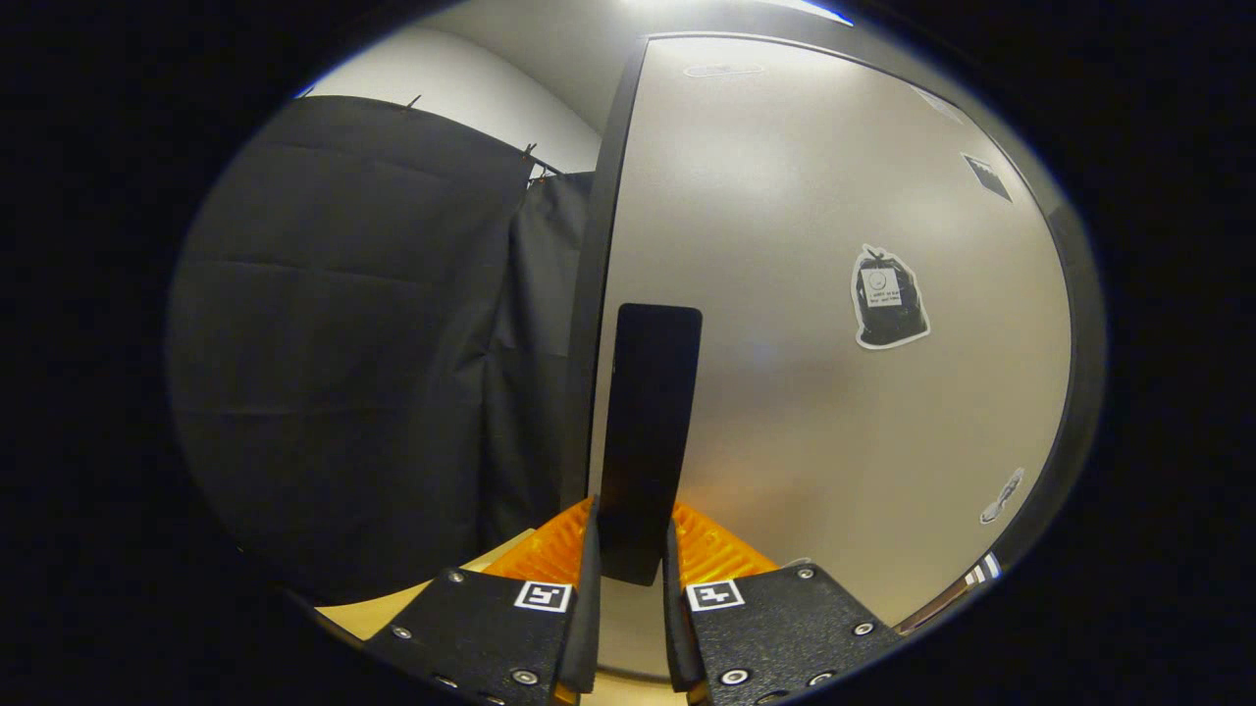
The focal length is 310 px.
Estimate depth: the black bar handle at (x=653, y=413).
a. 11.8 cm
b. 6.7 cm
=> a
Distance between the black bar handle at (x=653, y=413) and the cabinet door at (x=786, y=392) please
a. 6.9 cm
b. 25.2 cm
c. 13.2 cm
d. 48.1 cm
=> a
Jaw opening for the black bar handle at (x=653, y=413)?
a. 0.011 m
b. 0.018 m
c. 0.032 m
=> c
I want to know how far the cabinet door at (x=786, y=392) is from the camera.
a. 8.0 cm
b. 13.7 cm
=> b
